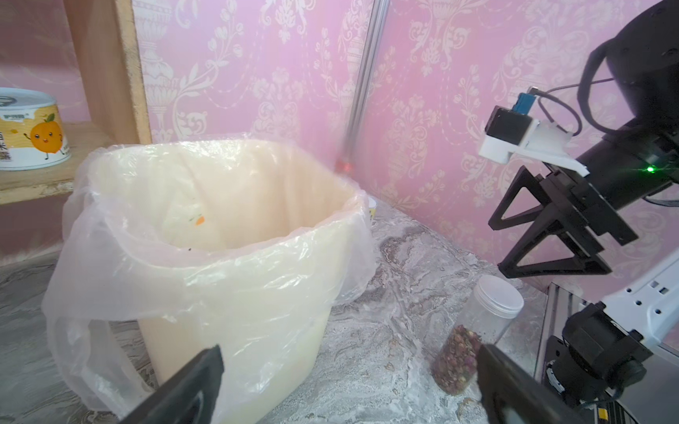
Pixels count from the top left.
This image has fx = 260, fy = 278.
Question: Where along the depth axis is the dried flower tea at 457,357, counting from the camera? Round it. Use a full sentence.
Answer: In camera coordinates, the dried flower tea at 457,357 has a depth of 37 centimetres.

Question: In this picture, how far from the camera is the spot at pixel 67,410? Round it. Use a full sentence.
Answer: In this image, the depth of the spot at pixel 67,410 is roughly 31 centimetres.

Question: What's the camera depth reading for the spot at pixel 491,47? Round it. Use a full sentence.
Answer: The spot at pixel 491,47 has a depth from the camera of 65 centimetres.

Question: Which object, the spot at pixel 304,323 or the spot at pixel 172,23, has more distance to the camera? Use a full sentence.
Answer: Of the spot at pixel 304,323 and the spot at pixel 172,23, the more remote from the camera is the spot at pixel 172,23.

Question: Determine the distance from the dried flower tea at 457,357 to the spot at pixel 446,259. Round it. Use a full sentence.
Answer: The vector from the dried flower tea at 457,357 to the spot at pixel 446,259 has a length of 34 centimetres.

